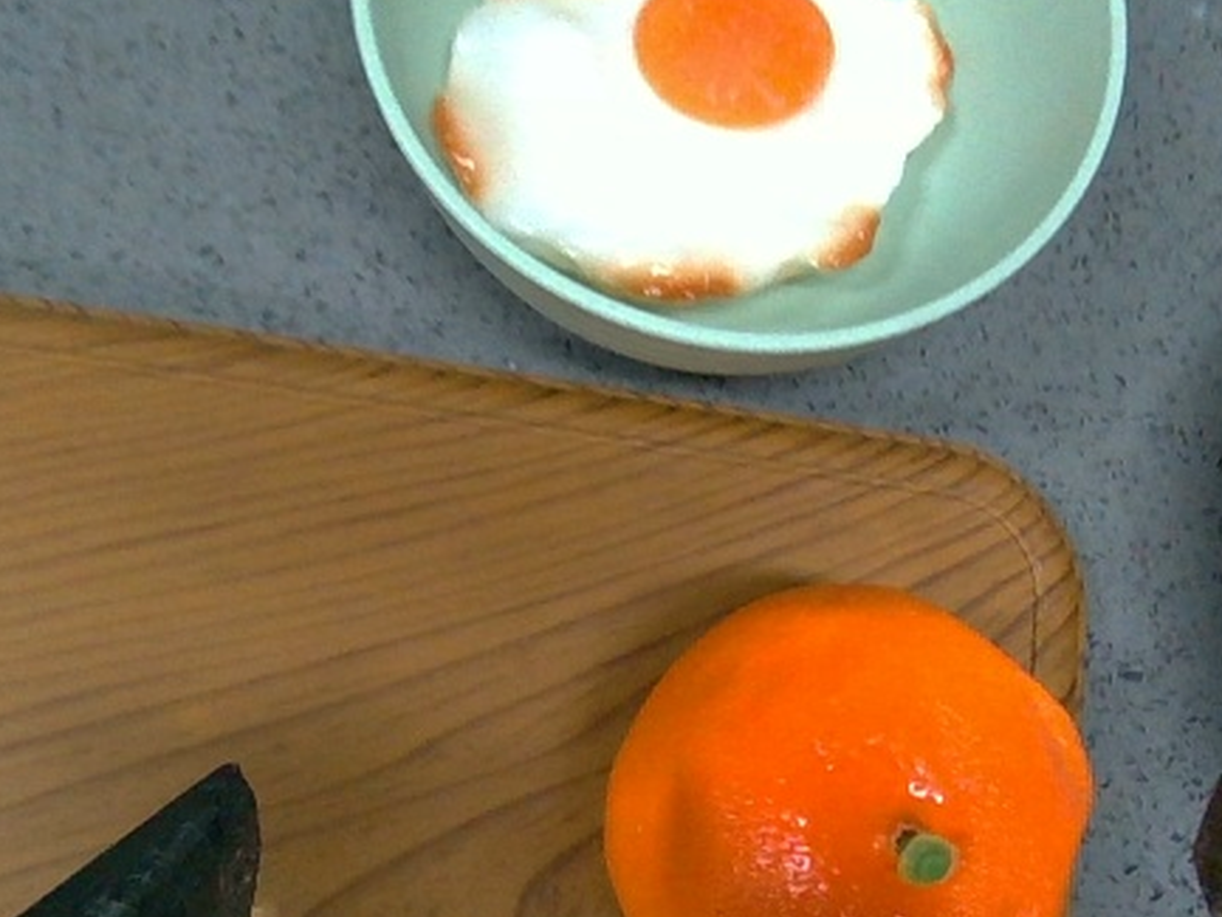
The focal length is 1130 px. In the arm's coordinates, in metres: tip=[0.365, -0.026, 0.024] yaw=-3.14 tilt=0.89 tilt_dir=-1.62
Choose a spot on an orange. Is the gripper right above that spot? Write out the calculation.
Orange: at (848, 825)
Spot straight below the gripper: (648, 896)
Error right in the picture ~ 0.025 m
Error up in the picture ~ 0.008 m
Picture right, in the arm's axes = (cos(yaw), sin(yaw)) = (cos(-3.14), sin(-3.14)) = (-1.000, -0.002)
Picture up, in the arm's axes = (-sin(yaw), cos(yaw)) = (0.002, -1.000)
Move = error right * picture right + error up * picture up = 0.025 * (-1.000, -0.002) + 0.008 * (0.002, -1.000) = (-0.025, -0.008) m
Target = tip + move = (0.365, -0.026) + (-0.025, -0.008) = (0.340, -0.034) m
Length of the move = sqrt((-0.025)**2 + (-0.008)**2) = 0.026 m
Lined up (within 0.02 m)? 0.026 >= 0.02, so no
